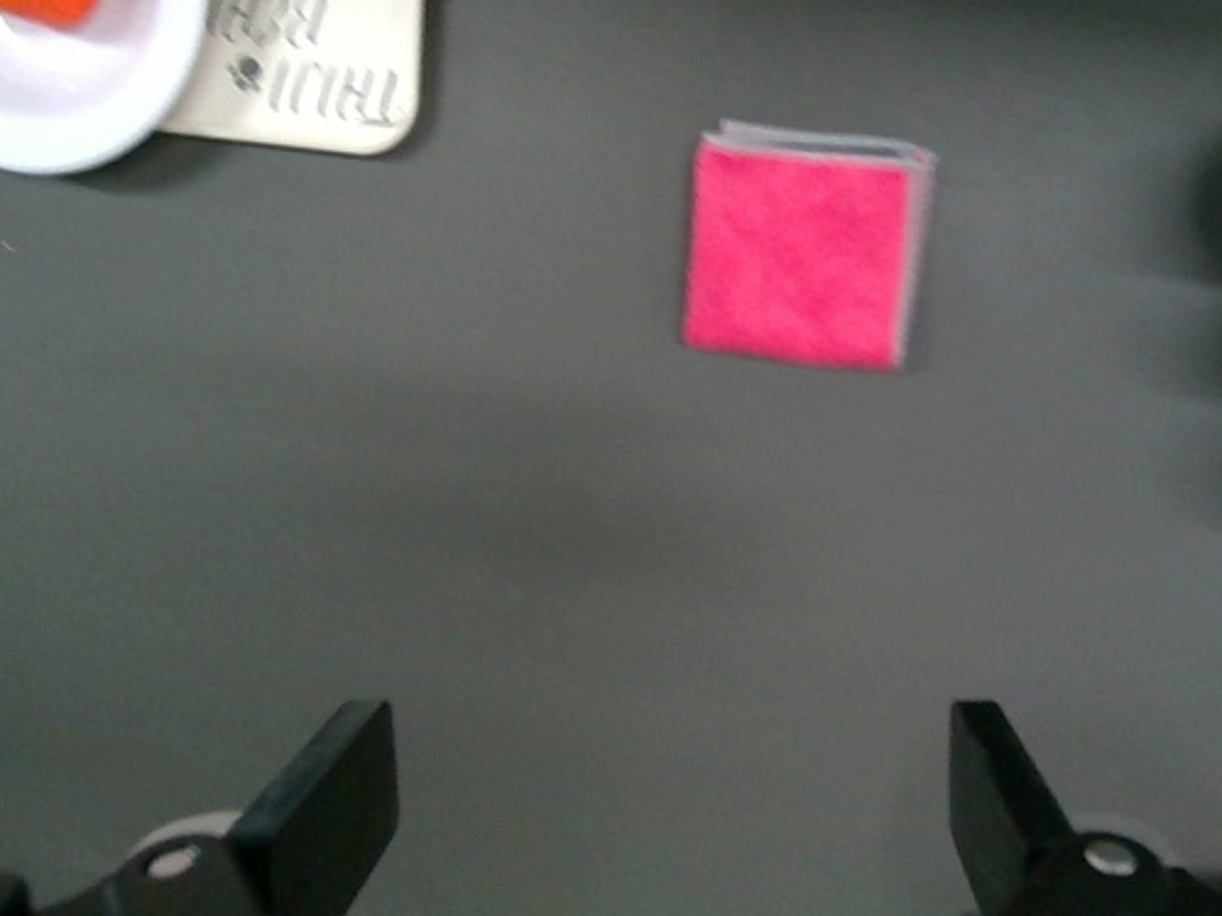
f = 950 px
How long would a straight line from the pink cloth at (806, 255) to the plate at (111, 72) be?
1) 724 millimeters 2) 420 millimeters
2)

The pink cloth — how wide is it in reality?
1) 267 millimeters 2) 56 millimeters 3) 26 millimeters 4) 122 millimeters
4)

